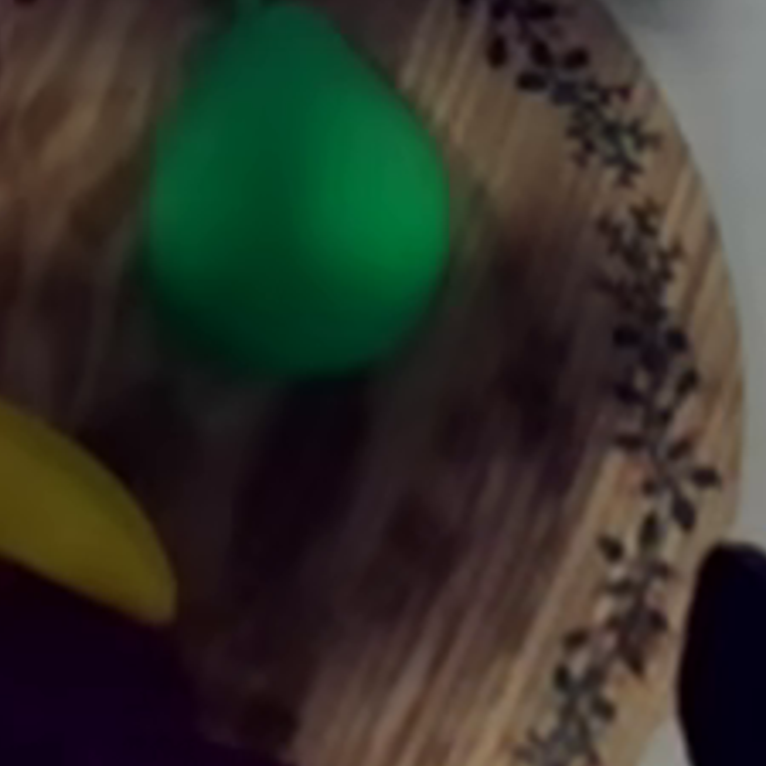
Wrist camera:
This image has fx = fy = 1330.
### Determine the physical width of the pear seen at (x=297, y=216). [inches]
2.4in

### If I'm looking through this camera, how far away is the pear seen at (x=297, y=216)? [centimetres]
24.7cm

